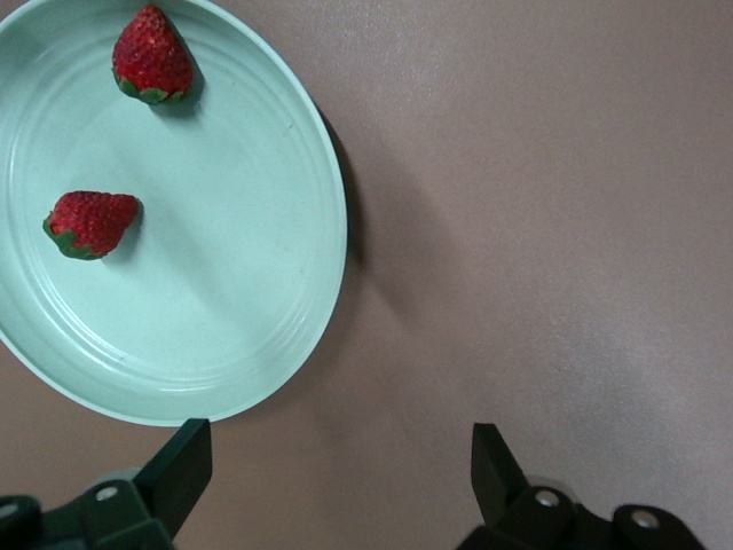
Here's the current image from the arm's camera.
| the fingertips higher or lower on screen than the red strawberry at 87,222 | lower |
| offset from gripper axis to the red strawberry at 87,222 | left 117 mm and up 85 mm |
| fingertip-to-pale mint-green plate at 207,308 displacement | left 73 mm, up 42 mm and forward 66 mm |
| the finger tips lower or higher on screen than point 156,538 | higher |
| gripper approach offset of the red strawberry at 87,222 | 42 mm |
